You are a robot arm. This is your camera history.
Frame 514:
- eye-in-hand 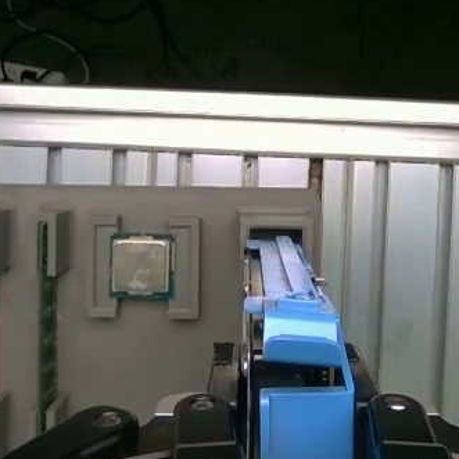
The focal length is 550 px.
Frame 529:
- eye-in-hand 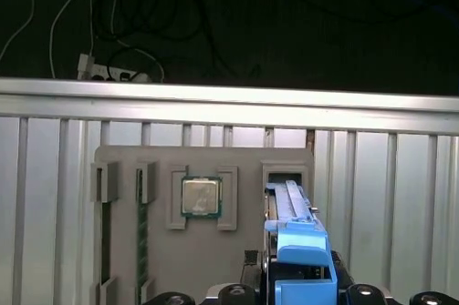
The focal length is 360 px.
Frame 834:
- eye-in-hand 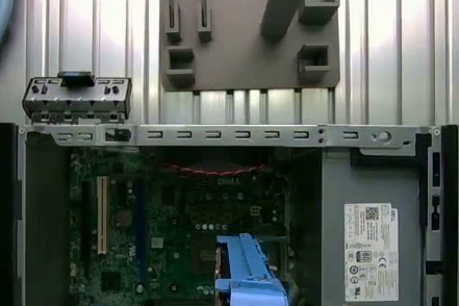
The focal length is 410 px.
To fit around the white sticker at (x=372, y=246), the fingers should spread 1.7 in.
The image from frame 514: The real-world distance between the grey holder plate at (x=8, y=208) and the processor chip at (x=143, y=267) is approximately 3.5 in.
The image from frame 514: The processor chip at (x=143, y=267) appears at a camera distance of 12.3 in.
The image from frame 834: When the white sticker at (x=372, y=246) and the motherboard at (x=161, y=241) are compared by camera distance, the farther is the motherboard.
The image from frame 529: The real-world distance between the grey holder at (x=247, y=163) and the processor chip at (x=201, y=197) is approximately 2.0 in.
